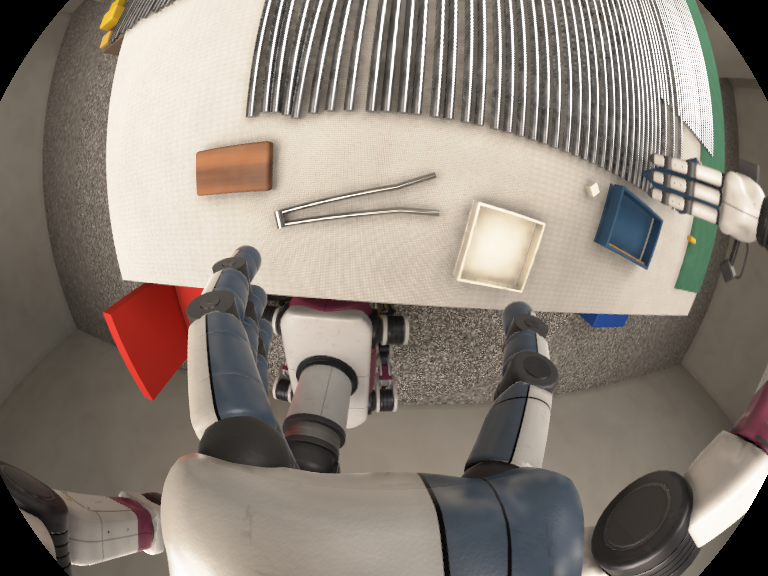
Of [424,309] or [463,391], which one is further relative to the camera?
[463,391]

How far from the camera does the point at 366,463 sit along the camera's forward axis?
1174 millimetres

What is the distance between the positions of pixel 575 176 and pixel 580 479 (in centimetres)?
172.7

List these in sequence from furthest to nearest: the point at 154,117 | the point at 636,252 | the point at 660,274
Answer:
1. the point at 660,274
2. the point at 636,252
3. the point at 154,117

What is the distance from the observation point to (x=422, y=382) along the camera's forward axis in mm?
1508

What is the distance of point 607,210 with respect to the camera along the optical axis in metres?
0.36

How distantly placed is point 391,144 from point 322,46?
199 mm

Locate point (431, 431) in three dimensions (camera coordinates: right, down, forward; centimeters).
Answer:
(29.2, 88.3, 139.7)

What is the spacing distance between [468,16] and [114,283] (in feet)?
8.20

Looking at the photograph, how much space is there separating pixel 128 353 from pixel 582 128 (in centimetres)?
137.8

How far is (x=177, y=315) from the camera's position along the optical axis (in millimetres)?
856

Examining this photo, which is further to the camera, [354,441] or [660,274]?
[354,441]

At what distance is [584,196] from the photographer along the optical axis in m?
0.36

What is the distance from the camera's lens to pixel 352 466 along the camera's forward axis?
3.767 feet

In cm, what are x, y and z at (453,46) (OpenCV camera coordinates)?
(10.4, -36.2, 25.4)

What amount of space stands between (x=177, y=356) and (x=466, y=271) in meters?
1.17

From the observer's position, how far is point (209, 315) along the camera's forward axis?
6.3 cm

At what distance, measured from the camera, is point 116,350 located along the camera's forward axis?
1.47 m

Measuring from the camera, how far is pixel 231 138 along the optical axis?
1.067 feet

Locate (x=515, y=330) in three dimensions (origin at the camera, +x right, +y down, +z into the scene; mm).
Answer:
(63, 20, 111)

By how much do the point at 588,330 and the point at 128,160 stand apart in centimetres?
231.2

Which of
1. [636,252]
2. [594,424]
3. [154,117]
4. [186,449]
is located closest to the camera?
[154,117]

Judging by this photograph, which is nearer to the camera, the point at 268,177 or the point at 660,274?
the point at 268,177
